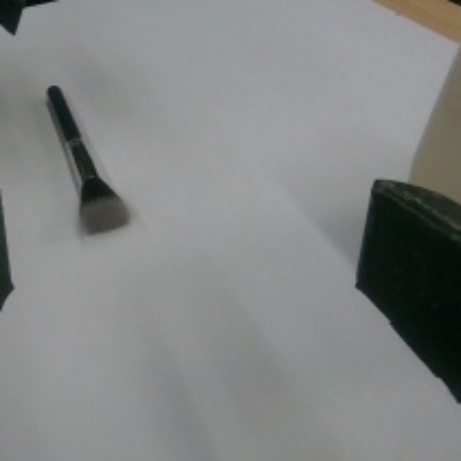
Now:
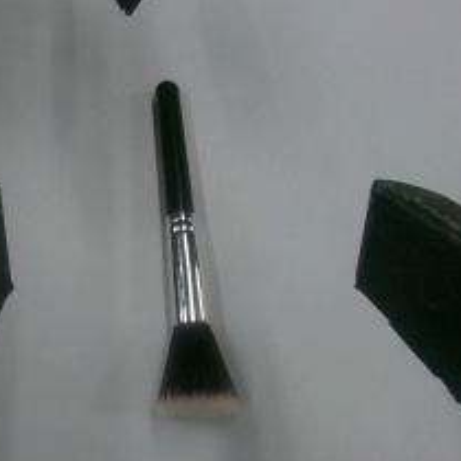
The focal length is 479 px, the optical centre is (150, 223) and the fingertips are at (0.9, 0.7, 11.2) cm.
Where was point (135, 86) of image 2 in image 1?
[30, 99]
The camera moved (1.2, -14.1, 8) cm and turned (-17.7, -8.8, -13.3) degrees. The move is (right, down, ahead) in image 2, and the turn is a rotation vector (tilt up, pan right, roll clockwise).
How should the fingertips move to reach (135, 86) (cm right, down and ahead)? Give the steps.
In image 1: (30, 99)
Lens distortion: small
Corrected for the turn = (30, 99) rotated by (17.7, 8.8, 13.3) degrees = (148, -93)
Disparity in y = -93 − 86 = -179 px
Pixels from centre = -93 − 223 = -316 px
Depth = (focal length × move down − pixels from centre × move ahead) / disparity = (479 × (-14.1) − (-316) × 8) / (-179) = (-6753.9 − (-2528)) / (-179) = -4225.9 / (-179) = 23.6 cm
Right of the camera = (x − centre x) × depth / focal length = (135 − 150) × 23.6 / 479 = -0.7 cm
Down from the camera = (y − centre y) × depth / focal length = (86 − 223) × 23.6 / 479 = -6.7 cm
Offset = (right, down, depth) − fingertips = (-0.7, -6.7, 23.6) − (0.9, 0.7, 11.2) = (-1.6, -7.4, 12.4) cm
Is that point where the fingertips would close? no
